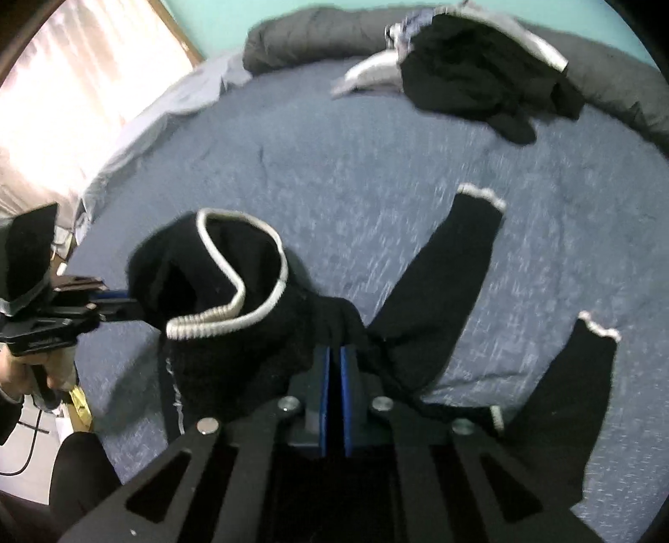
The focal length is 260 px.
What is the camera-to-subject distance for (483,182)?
0.26 meters

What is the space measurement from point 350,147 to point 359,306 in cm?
24.7

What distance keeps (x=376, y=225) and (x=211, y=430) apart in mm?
236

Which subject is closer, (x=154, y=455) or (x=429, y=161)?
(x=154, y=455)

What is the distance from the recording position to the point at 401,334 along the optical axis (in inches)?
7.29

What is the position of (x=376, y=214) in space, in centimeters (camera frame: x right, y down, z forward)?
(4.4, -6.0, 26.9)

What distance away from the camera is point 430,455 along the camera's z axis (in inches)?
2.05

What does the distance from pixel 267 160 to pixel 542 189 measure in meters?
0.41

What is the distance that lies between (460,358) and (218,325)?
0.17 meters

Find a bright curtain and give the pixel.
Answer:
(81, 82)

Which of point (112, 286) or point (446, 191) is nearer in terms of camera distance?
point (446, 191)

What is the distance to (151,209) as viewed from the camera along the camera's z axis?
0.45 m

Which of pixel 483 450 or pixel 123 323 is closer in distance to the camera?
pixel 483 450

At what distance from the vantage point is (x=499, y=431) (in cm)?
13.2

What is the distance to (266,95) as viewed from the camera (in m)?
0.64

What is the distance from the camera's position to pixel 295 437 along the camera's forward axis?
0.07 meters

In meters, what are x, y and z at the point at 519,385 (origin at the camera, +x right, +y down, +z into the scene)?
(0.146, 0.087, 0.151)

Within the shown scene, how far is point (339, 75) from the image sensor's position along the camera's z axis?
0.57m
